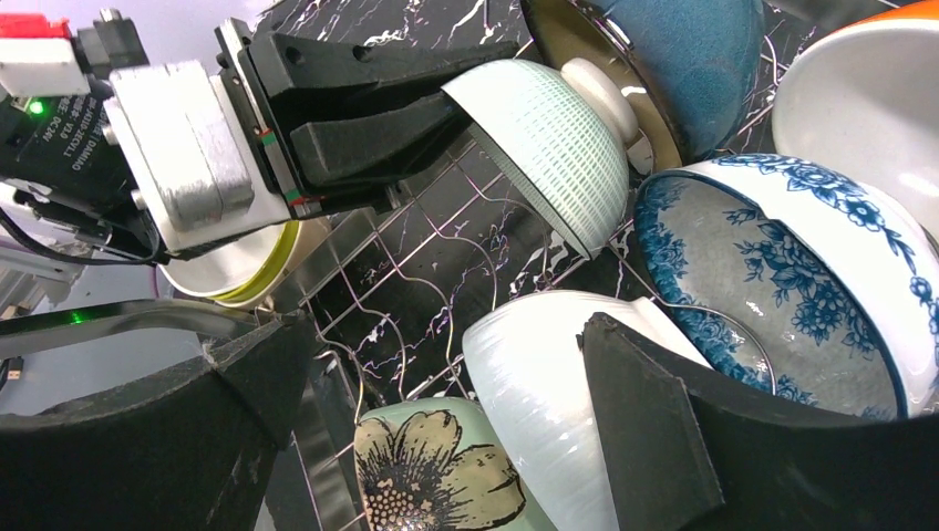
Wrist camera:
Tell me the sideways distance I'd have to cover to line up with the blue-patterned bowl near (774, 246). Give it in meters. Right 0.140 meters
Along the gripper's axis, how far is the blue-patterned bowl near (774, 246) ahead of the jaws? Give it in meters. 0.057 meters
